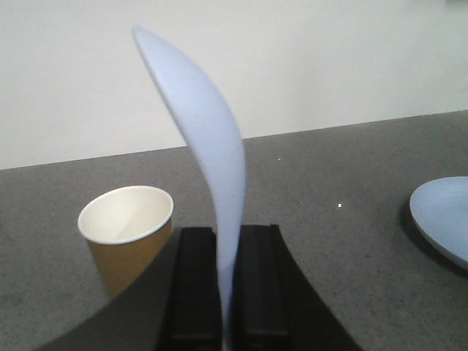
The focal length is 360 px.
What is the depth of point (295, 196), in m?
0.59
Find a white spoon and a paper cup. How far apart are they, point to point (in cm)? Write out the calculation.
White spoon: at (200, 112), depth ≈ 9.1 cm
Paper cup: at (126, 227), depth ≈ 39.5 cm
Difference in the image plane ≈ 13.3 cm
Depth difference = 39.5 - 9.1 = 30.4 cm
Total distance = √(difference in the image plane² + depth difference²) = √(13.3² + 30.4²) = 33.2 cm
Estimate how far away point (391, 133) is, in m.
0.78
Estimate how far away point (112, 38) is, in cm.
66.2
